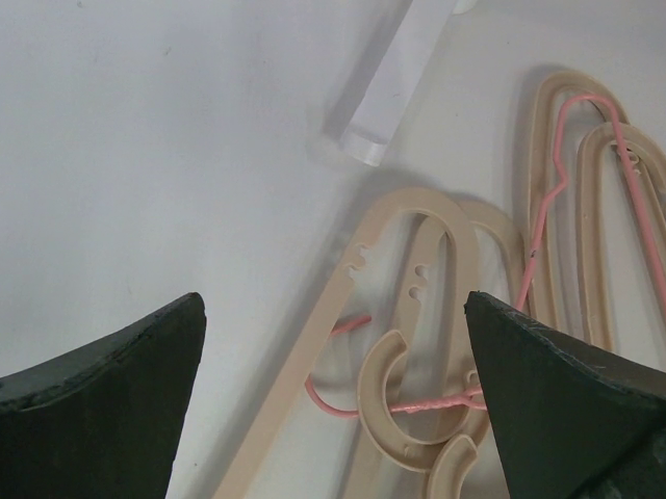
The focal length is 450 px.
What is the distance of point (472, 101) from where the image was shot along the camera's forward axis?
327 mm

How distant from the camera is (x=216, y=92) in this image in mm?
311

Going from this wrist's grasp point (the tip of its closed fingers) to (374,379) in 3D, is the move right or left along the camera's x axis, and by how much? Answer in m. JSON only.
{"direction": "right", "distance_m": 0.023}

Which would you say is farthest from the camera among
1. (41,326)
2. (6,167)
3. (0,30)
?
(0,30)

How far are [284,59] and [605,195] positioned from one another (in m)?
0.250

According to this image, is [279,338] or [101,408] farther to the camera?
[279,338]

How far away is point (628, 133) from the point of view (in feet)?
1.059

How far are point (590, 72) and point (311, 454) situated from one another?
1.135 ft

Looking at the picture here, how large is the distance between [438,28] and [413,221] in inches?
5.84

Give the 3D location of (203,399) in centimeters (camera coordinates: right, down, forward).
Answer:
(-7.4, 8.5, 25.4)

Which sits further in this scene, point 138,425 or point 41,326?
point 41,326

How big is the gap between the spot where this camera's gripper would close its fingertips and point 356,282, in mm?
132

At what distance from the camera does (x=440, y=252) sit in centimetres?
28.7

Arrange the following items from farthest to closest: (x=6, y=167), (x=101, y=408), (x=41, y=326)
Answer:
1. (x=6, y=167)
2. (x=41, y=326)
3. (x=101, y=408)

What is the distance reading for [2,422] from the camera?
2.39 inches

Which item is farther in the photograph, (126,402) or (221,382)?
(221,382)

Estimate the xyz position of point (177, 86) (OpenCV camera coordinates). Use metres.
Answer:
(-0.107, -0.112, 0.309)

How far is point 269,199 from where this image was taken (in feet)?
0.956

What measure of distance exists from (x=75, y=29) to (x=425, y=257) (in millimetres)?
290

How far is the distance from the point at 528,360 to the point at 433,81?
0.274 meters

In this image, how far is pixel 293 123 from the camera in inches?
12.16

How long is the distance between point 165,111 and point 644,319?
1.144ft

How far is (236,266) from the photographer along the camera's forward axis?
0.909ft

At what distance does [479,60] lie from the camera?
0.338 metres

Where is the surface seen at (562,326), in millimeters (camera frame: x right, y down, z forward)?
(146, 49, 280)

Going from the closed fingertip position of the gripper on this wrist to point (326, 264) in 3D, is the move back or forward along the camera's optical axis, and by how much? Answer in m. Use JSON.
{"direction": "forward", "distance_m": 0.133}

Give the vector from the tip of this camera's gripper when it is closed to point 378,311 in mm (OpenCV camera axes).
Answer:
(27, 20, 127)
